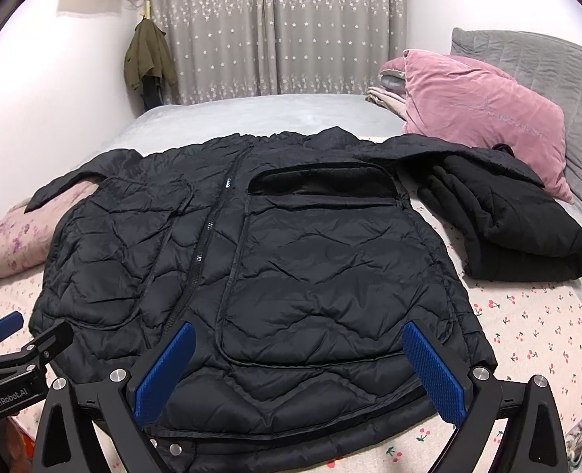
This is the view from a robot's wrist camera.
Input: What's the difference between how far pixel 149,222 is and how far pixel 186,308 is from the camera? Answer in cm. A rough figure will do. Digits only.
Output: 8
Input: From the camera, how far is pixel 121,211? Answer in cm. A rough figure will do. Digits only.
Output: 33
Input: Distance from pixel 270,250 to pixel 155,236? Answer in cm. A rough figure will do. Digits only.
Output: 15
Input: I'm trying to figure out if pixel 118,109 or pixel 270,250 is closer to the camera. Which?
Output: pixel 270,250
